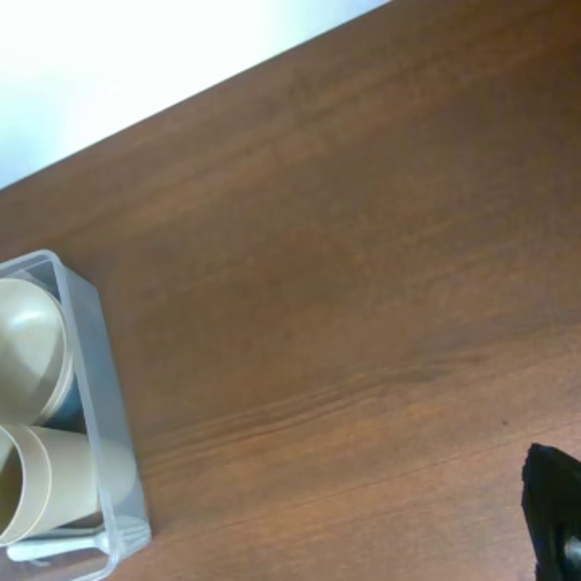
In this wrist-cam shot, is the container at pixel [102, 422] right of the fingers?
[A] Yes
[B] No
B

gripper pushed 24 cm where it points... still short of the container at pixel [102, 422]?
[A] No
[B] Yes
B

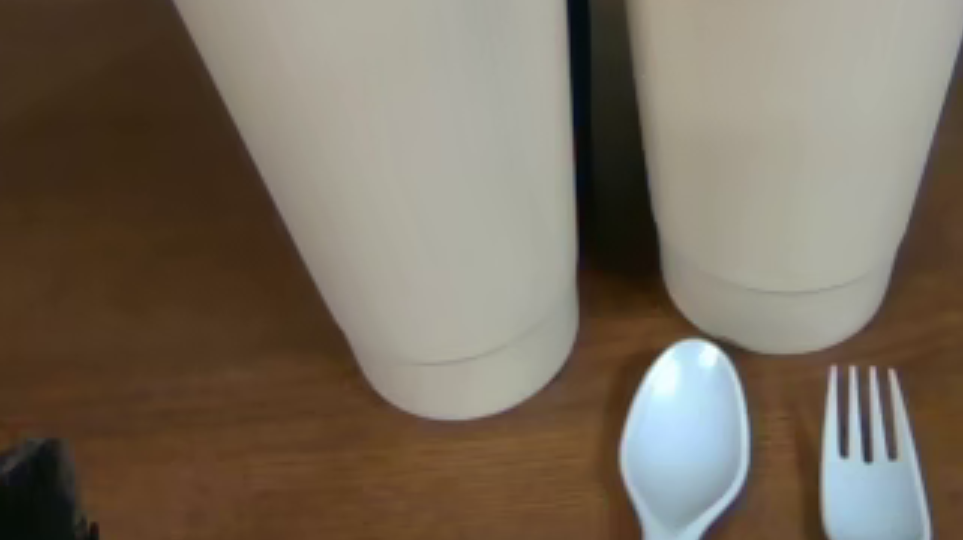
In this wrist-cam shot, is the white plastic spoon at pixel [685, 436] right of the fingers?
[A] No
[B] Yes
B

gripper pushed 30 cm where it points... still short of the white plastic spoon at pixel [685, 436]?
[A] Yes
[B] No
B

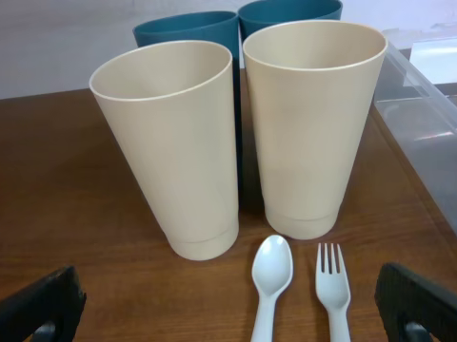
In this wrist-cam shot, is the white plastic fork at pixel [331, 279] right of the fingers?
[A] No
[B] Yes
B

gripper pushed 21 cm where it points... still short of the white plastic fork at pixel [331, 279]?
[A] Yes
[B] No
B

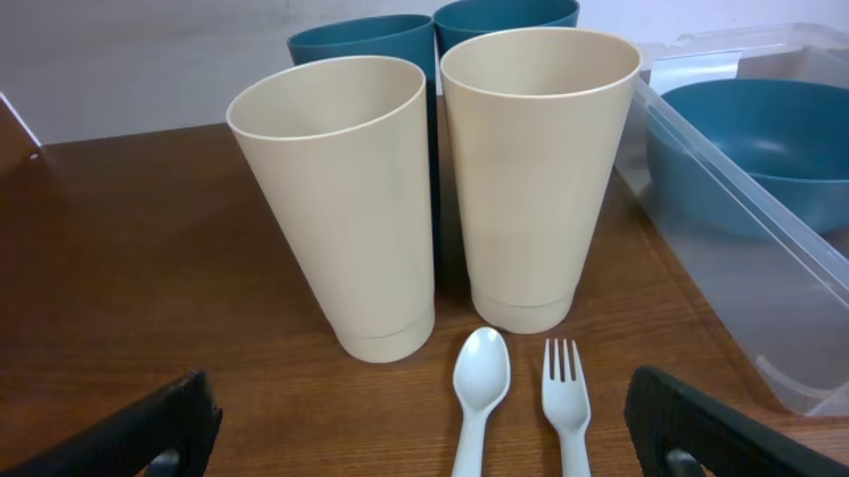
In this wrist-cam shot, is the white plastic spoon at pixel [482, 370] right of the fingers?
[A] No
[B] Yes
B

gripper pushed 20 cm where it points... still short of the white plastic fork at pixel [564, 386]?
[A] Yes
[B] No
B

